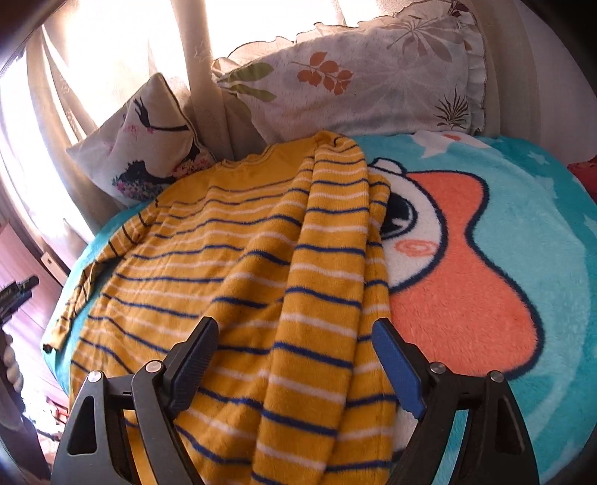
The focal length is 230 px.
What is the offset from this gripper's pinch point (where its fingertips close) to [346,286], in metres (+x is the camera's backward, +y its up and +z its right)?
(-0.018, 0.017, 0.033)

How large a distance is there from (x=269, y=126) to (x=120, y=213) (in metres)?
0.53

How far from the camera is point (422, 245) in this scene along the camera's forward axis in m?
0.17

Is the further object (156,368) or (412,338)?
(412,338)

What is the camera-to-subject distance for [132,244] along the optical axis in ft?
1.09

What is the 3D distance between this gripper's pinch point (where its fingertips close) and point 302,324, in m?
0.005

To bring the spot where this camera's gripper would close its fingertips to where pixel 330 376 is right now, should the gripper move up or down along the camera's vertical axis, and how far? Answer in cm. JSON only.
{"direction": "down", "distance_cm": 2.9}

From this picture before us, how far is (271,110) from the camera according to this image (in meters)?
0.34

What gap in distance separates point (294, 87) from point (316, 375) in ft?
1.23

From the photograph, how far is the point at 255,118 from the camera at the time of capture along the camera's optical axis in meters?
0.36

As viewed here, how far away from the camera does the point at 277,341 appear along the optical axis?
126mm

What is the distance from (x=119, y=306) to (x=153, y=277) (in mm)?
70

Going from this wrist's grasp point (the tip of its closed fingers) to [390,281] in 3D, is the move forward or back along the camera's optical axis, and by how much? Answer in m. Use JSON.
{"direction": "forward", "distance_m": 0.032}

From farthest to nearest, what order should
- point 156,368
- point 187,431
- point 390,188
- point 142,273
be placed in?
1. point 142,273
2. point 390,188
3. point 187,431
4. point 156,368

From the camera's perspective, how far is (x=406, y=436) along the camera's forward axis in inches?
3.44

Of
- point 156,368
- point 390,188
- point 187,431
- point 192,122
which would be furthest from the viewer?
point 192,122

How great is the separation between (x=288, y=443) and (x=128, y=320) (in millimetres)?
224

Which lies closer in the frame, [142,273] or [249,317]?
[249,317]

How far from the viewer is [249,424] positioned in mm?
102

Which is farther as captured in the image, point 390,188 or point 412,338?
point 390,188

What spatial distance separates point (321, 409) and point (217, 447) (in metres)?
0.07

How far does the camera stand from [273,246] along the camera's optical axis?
187mm

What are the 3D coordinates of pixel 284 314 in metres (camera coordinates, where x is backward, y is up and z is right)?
(-0.139, -0.036, -0.007)

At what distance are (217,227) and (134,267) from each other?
0.532 ft

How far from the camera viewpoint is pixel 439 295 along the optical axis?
0.459ft

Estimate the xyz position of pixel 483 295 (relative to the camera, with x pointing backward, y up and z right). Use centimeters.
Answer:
(-12.5, -2.9, 13.8)

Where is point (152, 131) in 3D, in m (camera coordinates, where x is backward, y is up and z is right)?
(-0.324, 0.237, -0.269)
